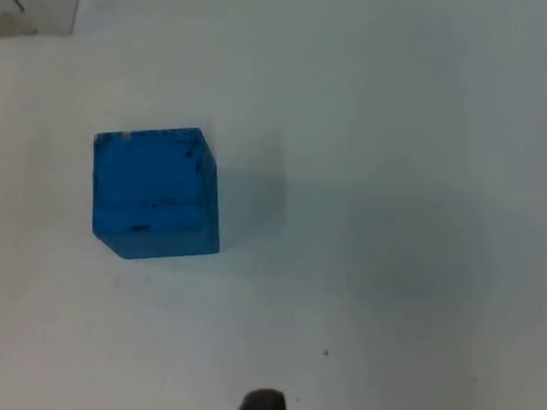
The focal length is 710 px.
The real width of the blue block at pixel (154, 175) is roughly 6 centimetres.
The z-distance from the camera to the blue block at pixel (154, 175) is 33 centimetres.
